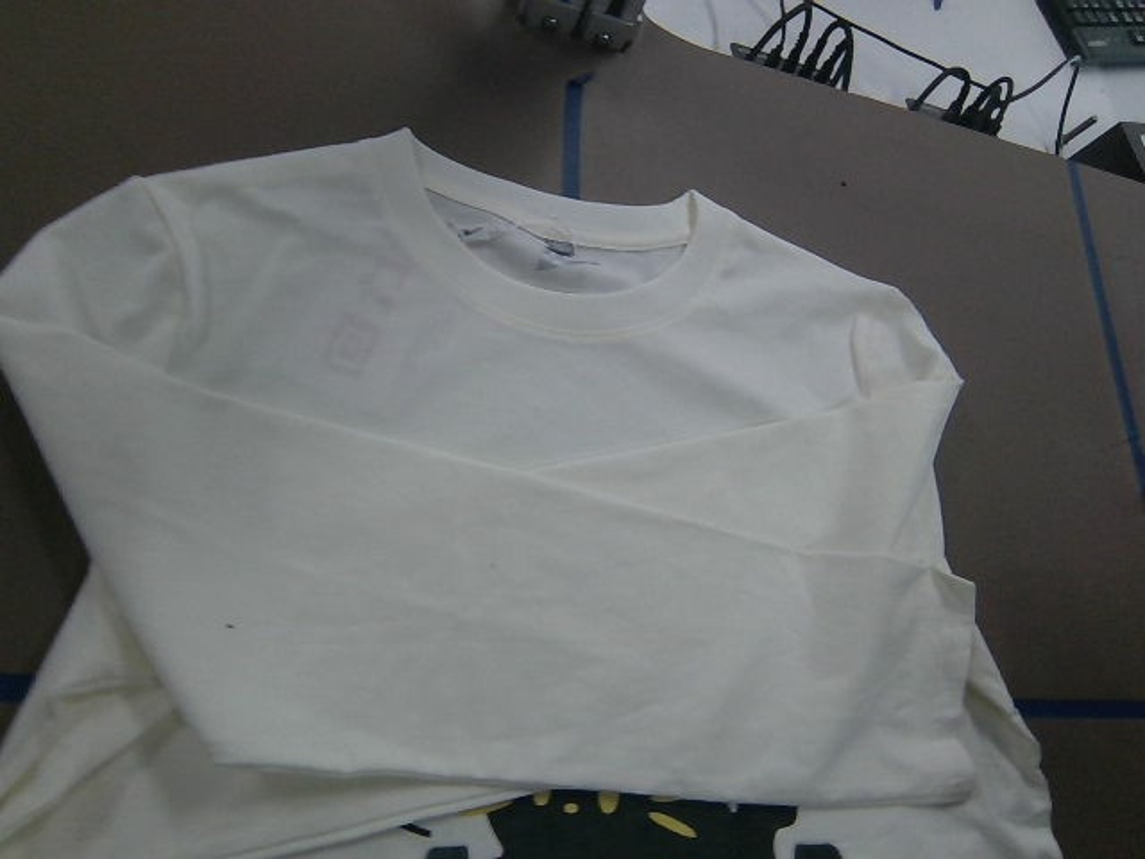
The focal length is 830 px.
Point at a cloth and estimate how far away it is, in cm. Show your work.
Position in the image: (478, 487)
Opposite edges: (65, 493), (936, 493)
Span in pixels = 936 - 65 = 871 px
True span: about 42.9 cm
Distance = focal length * true span / span in pixels = 830 * 42.9 / 871 = 40.9 cm
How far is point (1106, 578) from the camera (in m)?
0.504
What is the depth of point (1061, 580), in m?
0.491
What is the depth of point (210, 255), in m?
0.379
